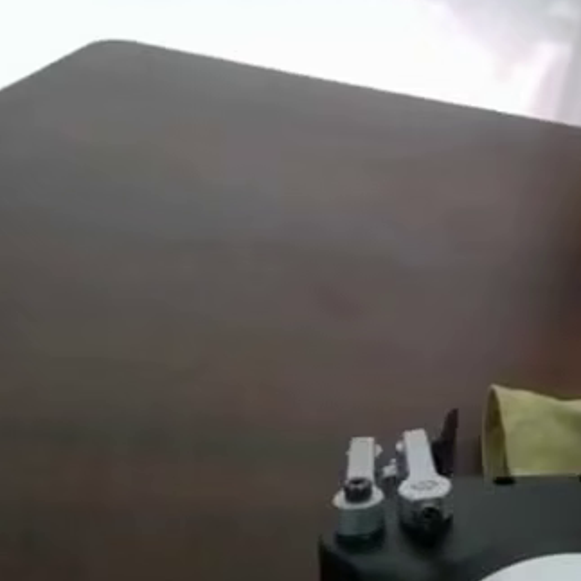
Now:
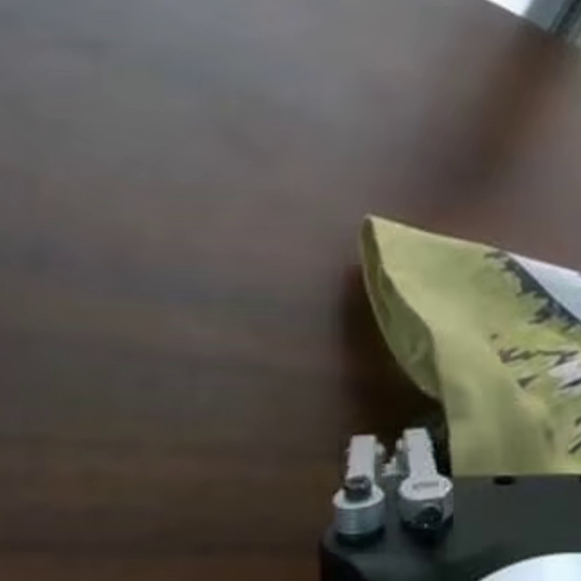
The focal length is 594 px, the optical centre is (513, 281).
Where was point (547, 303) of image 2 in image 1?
out of view
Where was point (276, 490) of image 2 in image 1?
out of view
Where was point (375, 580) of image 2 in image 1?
on the gripper
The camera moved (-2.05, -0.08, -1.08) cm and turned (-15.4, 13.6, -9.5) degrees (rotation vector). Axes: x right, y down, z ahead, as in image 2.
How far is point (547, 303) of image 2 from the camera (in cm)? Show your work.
In image 1: out of view, so can't triangulate
Depth: about 29.3 cm
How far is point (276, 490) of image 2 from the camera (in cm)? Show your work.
In image 1: out of view, so can't triangulate
Depth: about 19.5 cm
